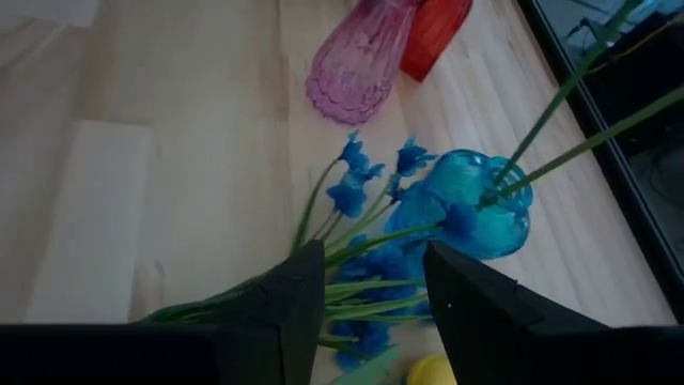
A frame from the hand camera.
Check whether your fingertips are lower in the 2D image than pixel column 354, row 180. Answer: Yes
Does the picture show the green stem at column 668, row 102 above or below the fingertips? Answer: Above
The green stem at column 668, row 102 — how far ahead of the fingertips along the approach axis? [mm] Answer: About 56 millimeters
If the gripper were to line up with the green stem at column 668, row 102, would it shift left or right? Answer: Right
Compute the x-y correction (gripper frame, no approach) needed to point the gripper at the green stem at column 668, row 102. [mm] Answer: 127 millimeters right; 41 millimeters up
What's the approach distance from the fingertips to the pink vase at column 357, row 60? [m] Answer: About 0.175 meters
